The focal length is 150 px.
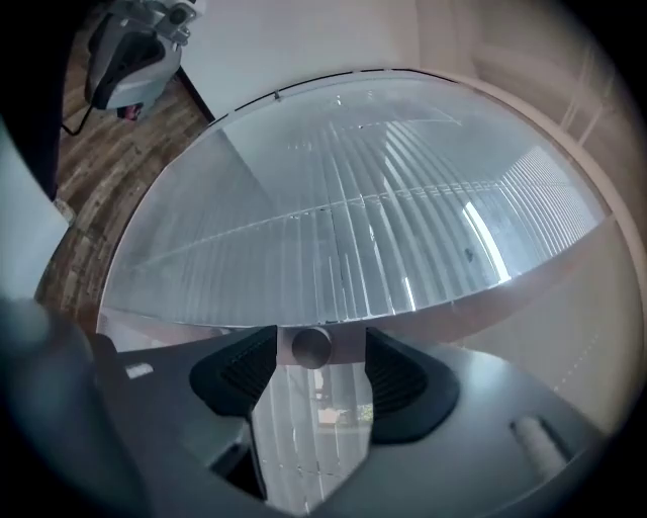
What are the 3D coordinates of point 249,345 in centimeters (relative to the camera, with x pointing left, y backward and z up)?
(3.4, -6.2, -4.3)

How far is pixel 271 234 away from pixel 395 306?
18.1 cm

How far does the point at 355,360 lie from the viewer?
0.110 m

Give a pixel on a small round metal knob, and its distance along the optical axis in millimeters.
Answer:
[310,347], 103 millimeters

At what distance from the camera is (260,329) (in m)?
0.080

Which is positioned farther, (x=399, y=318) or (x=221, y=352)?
(x=399, y=318)

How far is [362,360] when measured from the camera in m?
0.109

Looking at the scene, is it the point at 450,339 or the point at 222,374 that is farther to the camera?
the point at 450,339

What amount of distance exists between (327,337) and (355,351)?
32mm

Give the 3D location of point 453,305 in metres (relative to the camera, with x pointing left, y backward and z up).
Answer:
(-0.119, -0.109, -0.046)

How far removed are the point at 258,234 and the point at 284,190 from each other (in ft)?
0.303

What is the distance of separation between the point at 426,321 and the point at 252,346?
0.132 meters

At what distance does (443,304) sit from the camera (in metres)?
0.112

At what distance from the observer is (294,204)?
230mm

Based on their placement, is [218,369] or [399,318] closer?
[218,369]

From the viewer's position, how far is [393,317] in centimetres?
11.8

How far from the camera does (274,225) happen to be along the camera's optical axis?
22.0 cm

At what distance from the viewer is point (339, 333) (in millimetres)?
121
